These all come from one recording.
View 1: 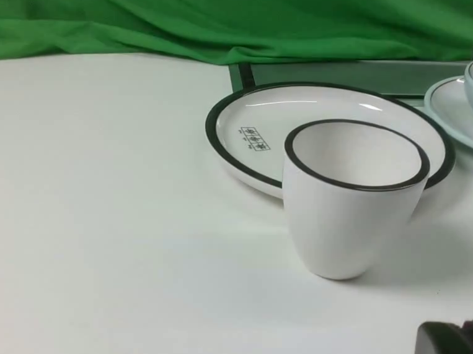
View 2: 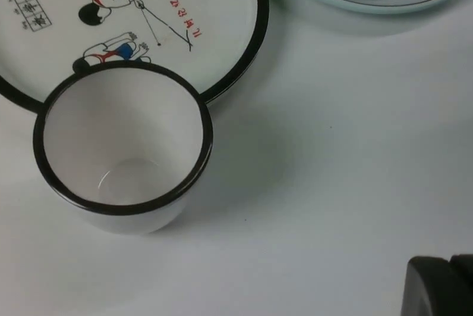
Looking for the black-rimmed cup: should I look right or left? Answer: Left
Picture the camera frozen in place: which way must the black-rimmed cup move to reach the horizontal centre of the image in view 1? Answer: Left
